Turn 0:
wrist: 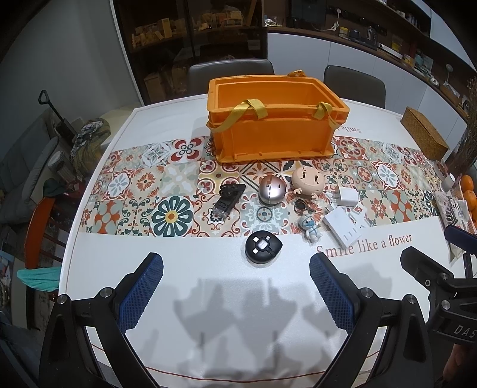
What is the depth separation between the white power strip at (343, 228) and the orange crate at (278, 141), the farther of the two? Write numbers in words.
eight centimetres
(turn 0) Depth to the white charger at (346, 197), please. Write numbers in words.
thirty-two centimetres
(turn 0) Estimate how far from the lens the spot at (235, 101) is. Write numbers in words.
forty-four centimetres
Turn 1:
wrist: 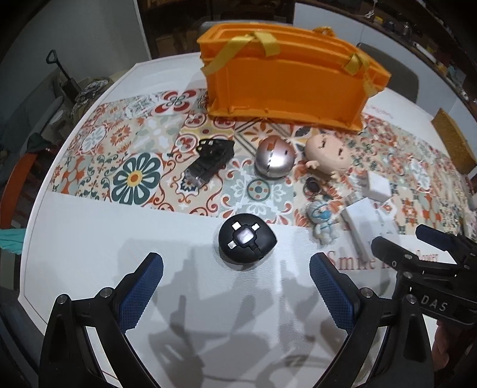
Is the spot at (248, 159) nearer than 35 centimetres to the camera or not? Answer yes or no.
yes
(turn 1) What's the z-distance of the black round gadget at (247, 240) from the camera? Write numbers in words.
eighteen centimetres
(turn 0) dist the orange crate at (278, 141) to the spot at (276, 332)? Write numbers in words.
thirty-seven centimetres
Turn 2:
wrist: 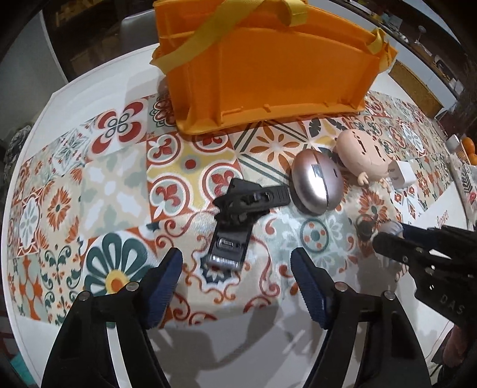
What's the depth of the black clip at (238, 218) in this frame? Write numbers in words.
twelve centimetres
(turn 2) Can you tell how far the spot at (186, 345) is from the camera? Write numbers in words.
eleven centimetres
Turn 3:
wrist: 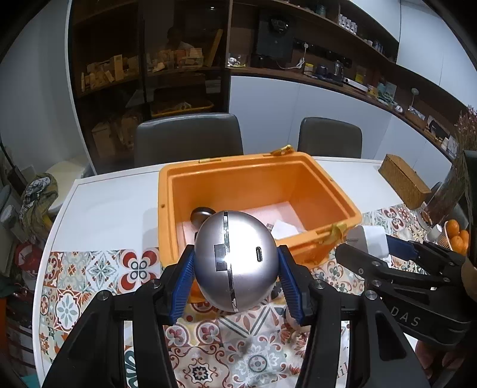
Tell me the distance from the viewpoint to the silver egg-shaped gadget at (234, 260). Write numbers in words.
nine centimetres
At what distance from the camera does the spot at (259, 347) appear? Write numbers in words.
twenty-three centimetres
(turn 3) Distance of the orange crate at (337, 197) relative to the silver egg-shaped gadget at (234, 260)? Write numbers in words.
twenty-six centimetres
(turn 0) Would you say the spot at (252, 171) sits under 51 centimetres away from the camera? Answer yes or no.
yes
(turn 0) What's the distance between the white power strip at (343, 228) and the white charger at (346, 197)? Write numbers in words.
seven centimetres
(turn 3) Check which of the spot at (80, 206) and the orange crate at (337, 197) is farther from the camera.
the spot at (80, 206)
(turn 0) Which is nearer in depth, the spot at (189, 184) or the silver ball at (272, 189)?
the silver ball at (272, 189)
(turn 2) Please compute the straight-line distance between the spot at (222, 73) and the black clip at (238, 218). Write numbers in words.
twelve centimetres
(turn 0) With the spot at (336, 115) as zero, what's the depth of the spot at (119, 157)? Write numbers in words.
eighteen centimetres
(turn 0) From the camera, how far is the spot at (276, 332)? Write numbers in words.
twenty-three centimetres
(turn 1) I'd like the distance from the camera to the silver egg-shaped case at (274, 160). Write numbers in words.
twenty-two centimetres
